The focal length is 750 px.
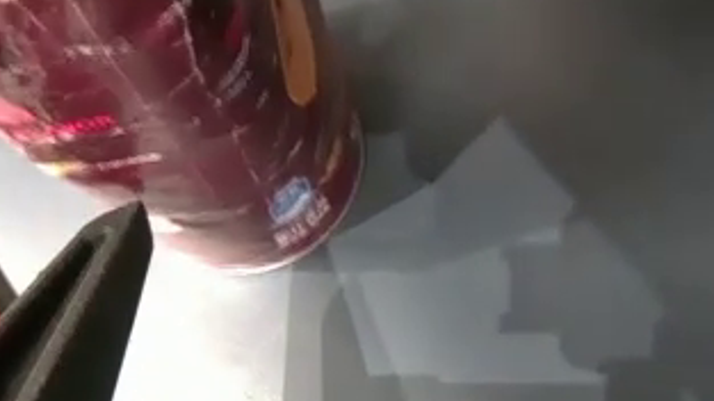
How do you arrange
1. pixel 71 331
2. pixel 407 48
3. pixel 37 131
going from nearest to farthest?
pixel 71 331, pixel 37 131, pixel 407 48

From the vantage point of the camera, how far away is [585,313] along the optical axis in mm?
214

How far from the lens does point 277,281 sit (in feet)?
0.711

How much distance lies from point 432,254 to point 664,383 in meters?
0.077

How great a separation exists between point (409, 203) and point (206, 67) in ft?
0.403

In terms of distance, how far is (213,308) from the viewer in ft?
0.700

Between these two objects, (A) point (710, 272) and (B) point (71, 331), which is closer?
(B) point (71, 331)

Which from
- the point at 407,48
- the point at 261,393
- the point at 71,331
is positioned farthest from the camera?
the point at 407,48

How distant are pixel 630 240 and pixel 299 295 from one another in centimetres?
10.1

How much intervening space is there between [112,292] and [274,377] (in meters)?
0.105

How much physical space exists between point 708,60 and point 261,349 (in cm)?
17.1

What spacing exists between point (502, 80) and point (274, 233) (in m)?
0.102

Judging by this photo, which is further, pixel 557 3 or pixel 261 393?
pixel 557 3

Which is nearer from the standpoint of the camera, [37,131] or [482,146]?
[37,131]

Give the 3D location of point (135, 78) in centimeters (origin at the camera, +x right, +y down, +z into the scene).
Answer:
(-3.1, -1.7, 10.6)

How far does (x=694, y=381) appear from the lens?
0.207m

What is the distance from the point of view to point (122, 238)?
115mm

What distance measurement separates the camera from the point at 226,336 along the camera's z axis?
0.211 m

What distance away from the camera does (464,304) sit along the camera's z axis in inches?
8.46

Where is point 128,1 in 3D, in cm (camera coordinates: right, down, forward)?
(-2.8, -2.4, 9.4)

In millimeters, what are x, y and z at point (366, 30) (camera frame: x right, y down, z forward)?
(3, -54, 245)

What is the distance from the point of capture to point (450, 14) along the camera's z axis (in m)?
0.248

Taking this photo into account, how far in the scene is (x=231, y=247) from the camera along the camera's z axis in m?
0.179
